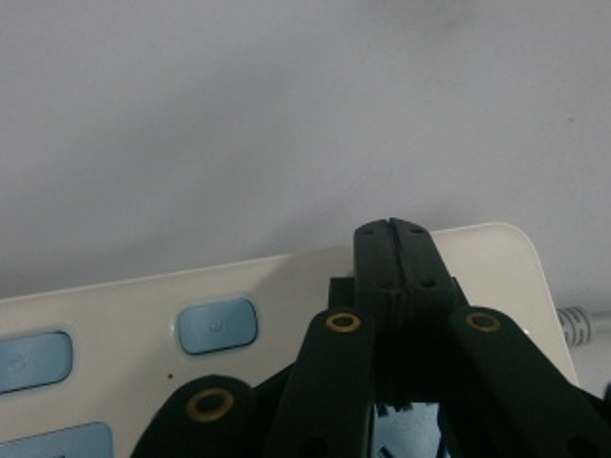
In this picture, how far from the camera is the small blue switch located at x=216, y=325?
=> 10.1 cm.
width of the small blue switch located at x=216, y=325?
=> 1.1 cm.
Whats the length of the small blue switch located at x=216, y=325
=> 1.8 cm.
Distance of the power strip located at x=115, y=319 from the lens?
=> 9.8 cm.
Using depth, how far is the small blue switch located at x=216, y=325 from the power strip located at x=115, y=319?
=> 2.4 cm.
